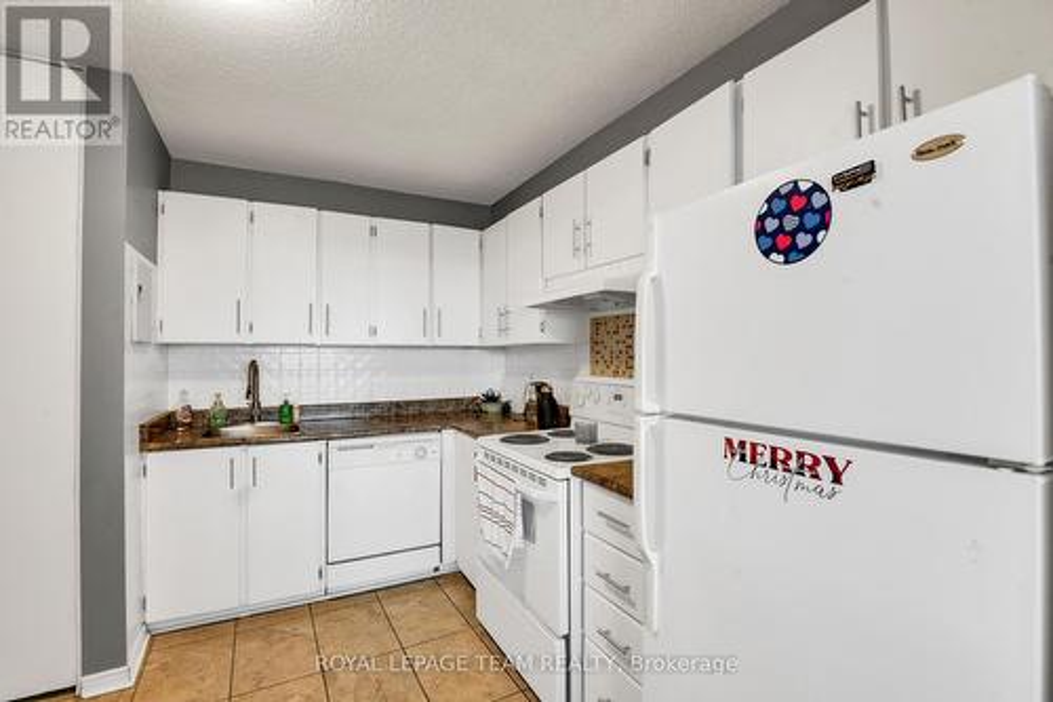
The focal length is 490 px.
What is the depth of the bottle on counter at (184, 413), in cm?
281.2
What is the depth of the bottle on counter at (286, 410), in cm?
302.9
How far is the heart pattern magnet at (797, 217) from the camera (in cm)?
88.3
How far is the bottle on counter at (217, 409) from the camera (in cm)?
289.5
